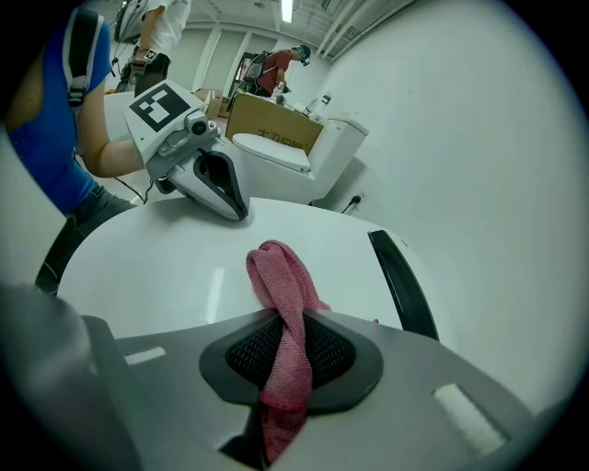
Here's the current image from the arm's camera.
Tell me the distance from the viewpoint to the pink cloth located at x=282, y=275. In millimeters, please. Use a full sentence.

From where the picture was taken, the pink cloth located at x=282, y=275 is about 106 millimeters away.

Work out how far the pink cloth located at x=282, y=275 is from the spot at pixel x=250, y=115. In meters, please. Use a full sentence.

The segment joining the pink cloth located at x=282, y=275 and the spot at pixel x=250, y=115 has a length of 1.126 meters.

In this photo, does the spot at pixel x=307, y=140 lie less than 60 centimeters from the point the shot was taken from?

no

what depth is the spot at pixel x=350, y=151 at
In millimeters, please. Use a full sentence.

In camera coordinates, the spot at pixel x=350, y=151 has a depth of 580 millimeters.

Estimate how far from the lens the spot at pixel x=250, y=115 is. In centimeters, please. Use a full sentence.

The distance between the lens and the spot at pixel x=250, y=115 is 75.2 centimeters.

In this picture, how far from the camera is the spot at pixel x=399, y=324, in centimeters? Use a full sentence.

In camera coordinates, the spot at pixel x=399, y=324 has a depth of 14.2 centimeters.

